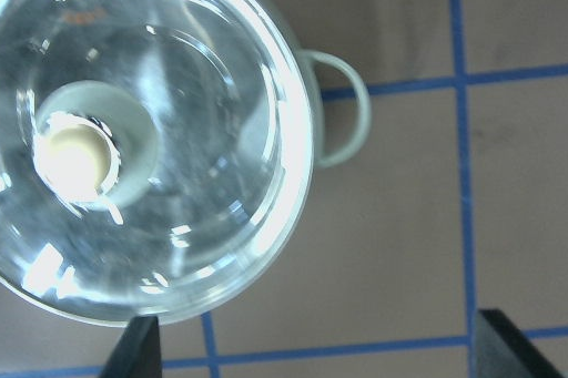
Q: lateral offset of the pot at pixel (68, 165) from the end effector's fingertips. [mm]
124 mm left to line up with the pot.
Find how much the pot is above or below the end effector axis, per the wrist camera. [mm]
30 mm up in the wrist view.
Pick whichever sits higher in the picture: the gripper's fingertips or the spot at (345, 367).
The gripper's fingertips are higher in the picture.
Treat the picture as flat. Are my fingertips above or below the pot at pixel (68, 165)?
In the picture, the fingertips are below the pot at pixel (68, 165).
